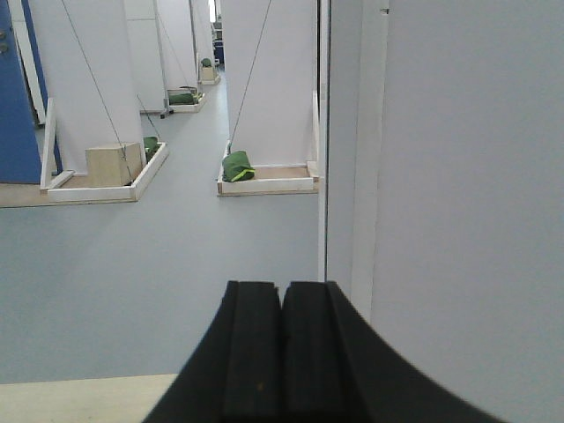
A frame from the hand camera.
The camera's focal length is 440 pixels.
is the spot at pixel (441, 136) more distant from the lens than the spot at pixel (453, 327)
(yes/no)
No.

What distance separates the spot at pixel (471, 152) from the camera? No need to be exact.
52 cm.

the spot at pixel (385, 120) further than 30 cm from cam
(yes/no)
Yes.

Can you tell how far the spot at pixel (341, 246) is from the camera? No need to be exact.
54 cm.

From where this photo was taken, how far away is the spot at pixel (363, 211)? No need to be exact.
53 cm.

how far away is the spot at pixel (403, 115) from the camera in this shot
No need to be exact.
50 cm.

